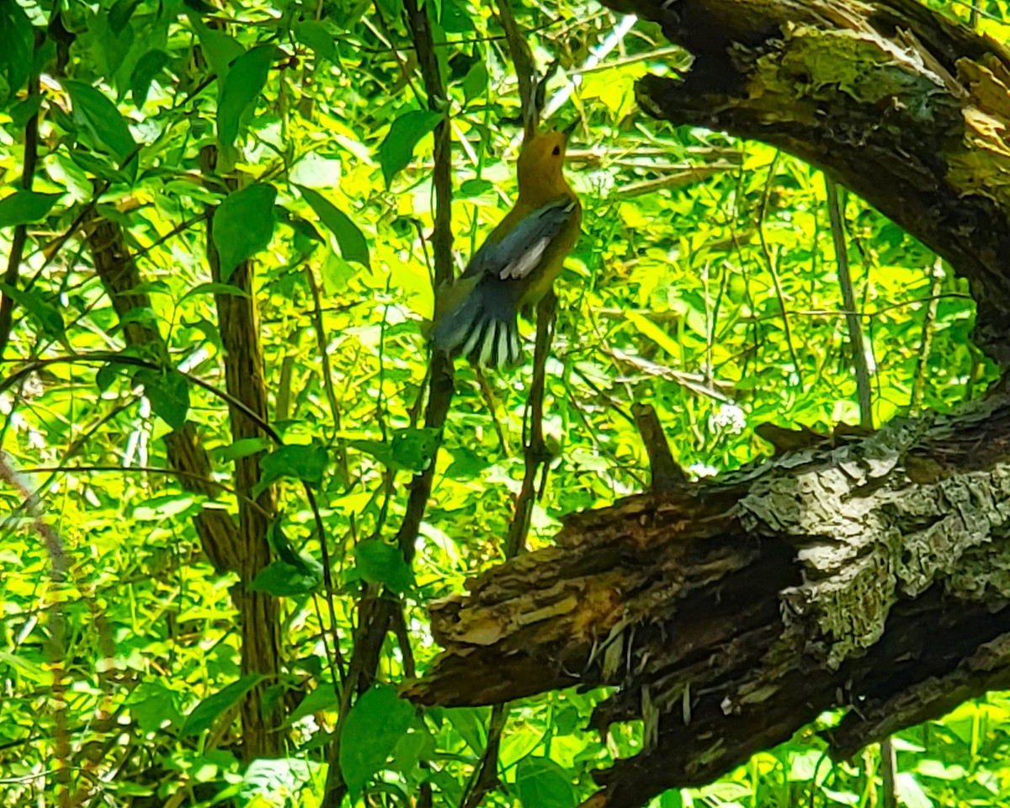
For my lab report, what is the width of the slender twig at (534,429)? (Unit: m)
0.009 metres
For my lab report, what is the width of the prothonotary warbler? (Unit: m)
0.041 metres
How far is the slender twig at (534,429) from where the picture was taken? (Unit: m)
0.909 metres
how long the prothonotary warbler in real life
(Unit: m)
0.126 metres
